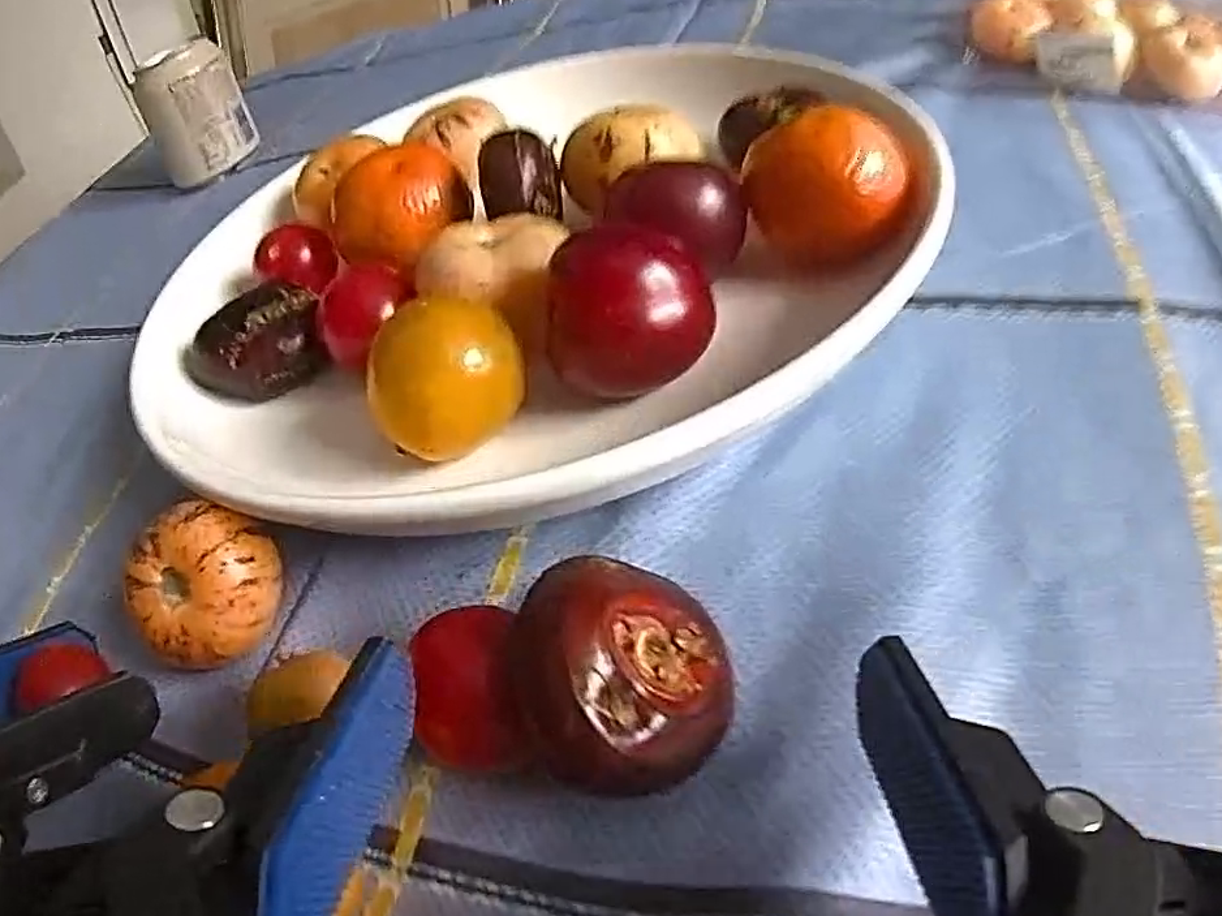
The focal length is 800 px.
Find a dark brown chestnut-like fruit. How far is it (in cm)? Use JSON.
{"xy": [618, 671], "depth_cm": 12.1}
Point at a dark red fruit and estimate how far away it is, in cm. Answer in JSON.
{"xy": [632, 306], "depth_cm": 17.3}
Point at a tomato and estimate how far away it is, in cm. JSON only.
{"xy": [459, 688], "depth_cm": 13.2}
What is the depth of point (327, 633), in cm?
17.4
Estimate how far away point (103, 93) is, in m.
1.166
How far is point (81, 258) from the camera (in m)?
0.404
